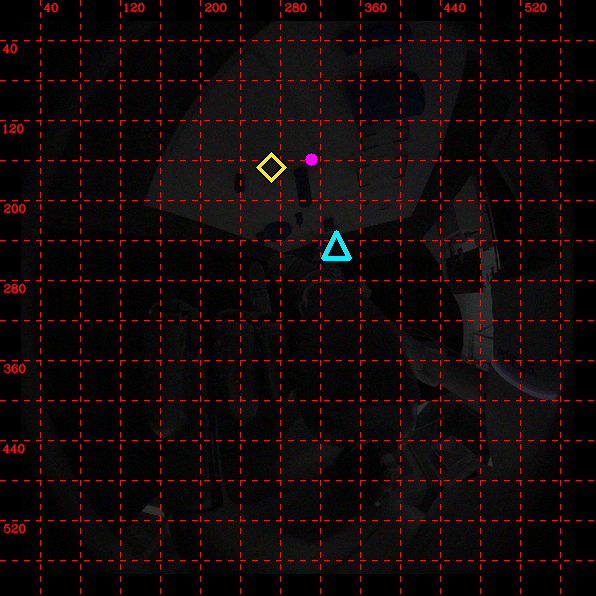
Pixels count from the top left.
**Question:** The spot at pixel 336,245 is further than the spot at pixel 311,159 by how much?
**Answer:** Close to 0.351 metres.

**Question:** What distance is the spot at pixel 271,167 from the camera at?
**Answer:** About 0.150 metres from the camera.

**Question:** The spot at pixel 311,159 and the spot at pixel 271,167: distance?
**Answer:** About 0.046 metres apart.

